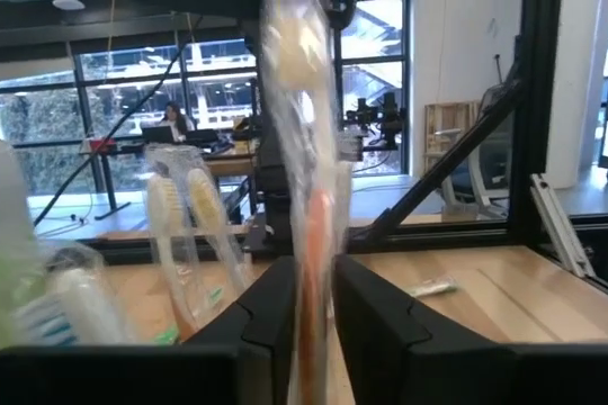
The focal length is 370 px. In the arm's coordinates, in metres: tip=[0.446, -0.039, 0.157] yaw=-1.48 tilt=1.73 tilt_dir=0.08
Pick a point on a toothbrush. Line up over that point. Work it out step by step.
Toothbrush: pixel (208, 209)
Spot straight below the gripper: (316, 269)
Gap right in the picture ~ -0.044 m
Gap up in the picture ~ 0.061 m
Picture right, in the arm's axes = (cos(yaw), sin(yaw)) = (cos(-1.48), sin(-1.48)) = (0.091, -0.996)
Picture up, in the arm's axes = (-sin(yaw), cos(yaw)) = (0.996, 0.091)
Move = gap right * picture right + gap up * picture up = -0.044 * (0.091, -0.996) + 0.061 * (0.996, 0.091) = (0.057, 0.049) m
Goal = tip + move = (0.446, -0.039) + (0.057, 0.049) = (0.503, 0.010) m
Distance to move = sqrt(0.057**2 + 0.049**2) = 0.075 m
Lined up to begin with (within 0.02 m)? 0.075 >= 0.02, so no
